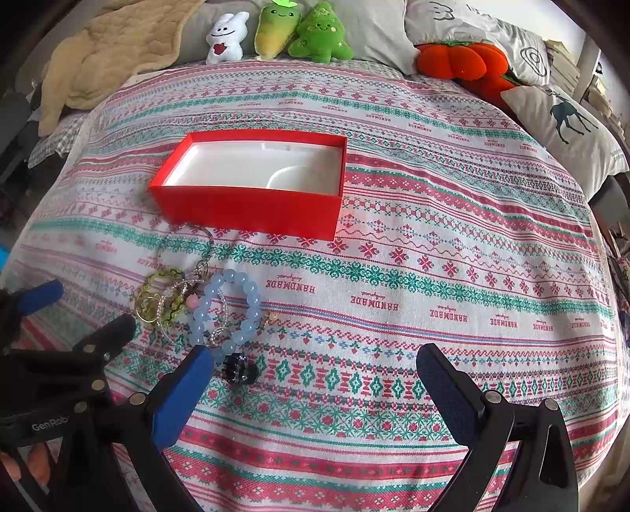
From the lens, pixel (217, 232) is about 22.5 centimetres away.
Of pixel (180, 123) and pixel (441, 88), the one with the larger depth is pixel (441, 88).
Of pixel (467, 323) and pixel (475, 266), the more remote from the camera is pixel (475, 266).
